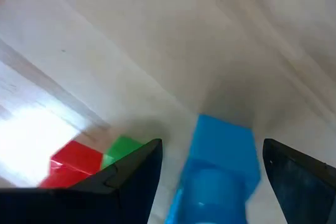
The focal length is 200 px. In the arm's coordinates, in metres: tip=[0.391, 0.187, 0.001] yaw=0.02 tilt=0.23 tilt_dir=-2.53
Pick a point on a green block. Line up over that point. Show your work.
Green block: at (124, 149)
Where the gripper would land: (215, 148)
Error right in the image ≈ -0.054 m
Error up in the image ≈ -0.006 m
Image right, in the arm's axes = (cos(yaw), sin(yaw)) = (cos(0.02), sin(0.02)) = (1.000, 0.020)
Image up, in the arm's axes = (-sin(yaw), cos(yaw)) = (-0.020, 1.000)
Move = error right × image right + error up × image up = -0.054 × (1.000, 0.020) + (-0.006) × (-0.020, 1.000) = (-0.054, -0.007) m
Target = tip + move = (0.391, 0.187) + (-0.054, -0.007) = (0.337, 0.180) m
Distance to move = √((-0.054)² + (-0.007)²) = 0.054 m
Lined up already (within 0.02 m)? 0.054 ≥ 0.02, so no
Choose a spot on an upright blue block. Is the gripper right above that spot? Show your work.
Upright blue block: at (217, 165)
Where the gripper would land: (215, 148)
Error right in the image ≈ 0.003 m
Error up in the image ≈ 0.009 m, after correcting for the viewing angle (in raw pixels, the point is below the landing spot)
Image right, in the arm's axes = (cos(yaw), sin(yaw)) = (cos(0.02), sin(0.02)) = (1.000, 0.020)
Image up, in the arm's axes = (-sin(yaw), cos(yaw)) = (-0.020, 1.000)
Move = error right × image right + error up × image up = 0.003 × (1.000, 0.020) + 0.009 × (-0.020, 1.000) = (0.003, 0.009) m
Target = tip + move = (0.391, 0.187) + (0.003, 0.009) = (0.394, 0.196) m
Distance to move = √(0.003² + 0.009²) = 0.009 m
Lined up (within 0.02 m)? 0.009 < 0.02, so yes
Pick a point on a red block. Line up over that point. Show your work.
Red block: at (74, 161)
Where the gripper would land: (215, 148)
Error right in the image ≈ -0.085 m
Error up in the image ≈ -0.015 m
Image right, in the arm's axes = (cos(yaw), sin(yaw)) = (cos(0.02), sin(0.02)) = (1.000, 0.020)
Image up, in the arm's axes = (-sin(yaw), cos(yaw)) = (-0.020, 1.000)
Move = error right × image right + error up × image up = -0.085 × (1.000, 0.020) + (-0.015) × (-0.020, 1.000) = (-0.085, -0.017) m
Target = tip + move = (0.391, 0.187) + (-0.085, -0.017) = (0.306, 0.170) m
Distance to move = √((-0.085)² + (-0.017)²) = 0.087 m
Lined up already (within 0.02 m)? 0.087 ≥ 0.02, so no
